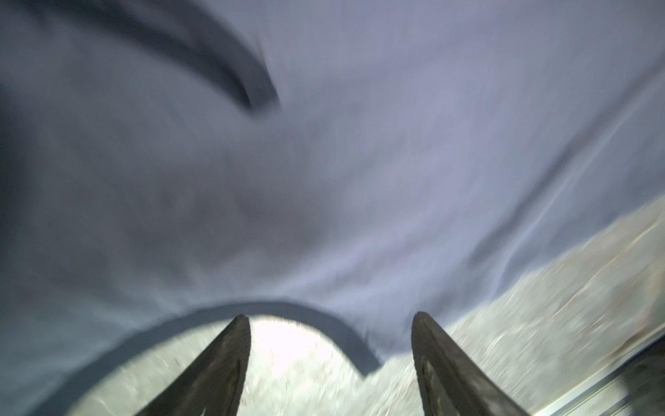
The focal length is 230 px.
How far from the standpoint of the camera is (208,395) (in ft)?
0.211

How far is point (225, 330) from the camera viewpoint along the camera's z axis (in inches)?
3.22

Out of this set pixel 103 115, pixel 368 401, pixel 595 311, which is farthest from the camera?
pixel 595 311

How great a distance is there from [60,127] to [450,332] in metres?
0.299

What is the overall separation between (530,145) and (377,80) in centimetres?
13.7

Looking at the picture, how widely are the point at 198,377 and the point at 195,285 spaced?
11.0cm

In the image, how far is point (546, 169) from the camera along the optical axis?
0.632ft

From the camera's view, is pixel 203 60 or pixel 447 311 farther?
pixel 447 311

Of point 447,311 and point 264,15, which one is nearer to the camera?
point 264,15

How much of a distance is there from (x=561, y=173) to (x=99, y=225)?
345 mm

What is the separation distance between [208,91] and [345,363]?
20.3 centimetres

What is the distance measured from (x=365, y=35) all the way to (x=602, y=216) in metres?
0.251

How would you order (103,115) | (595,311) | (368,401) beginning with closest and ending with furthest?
(103,115)
(368,401)
(595,311)

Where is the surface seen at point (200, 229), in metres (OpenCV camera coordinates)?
(-0.087, 0.017, 0.154)

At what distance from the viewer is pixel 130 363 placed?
0.151 m

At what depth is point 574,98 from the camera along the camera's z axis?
195mm

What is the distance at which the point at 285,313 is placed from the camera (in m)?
0.165

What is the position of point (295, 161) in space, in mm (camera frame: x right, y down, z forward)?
(-25, -26, 161)

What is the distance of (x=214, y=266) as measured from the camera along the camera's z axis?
0.157m

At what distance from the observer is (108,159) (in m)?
0.145

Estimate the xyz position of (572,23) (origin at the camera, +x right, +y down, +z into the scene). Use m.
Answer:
(0.200, -0.138, 0.192)

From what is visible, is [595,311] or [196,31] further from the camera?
[595,311]

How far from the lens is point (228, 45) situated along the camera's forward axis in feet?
0.501
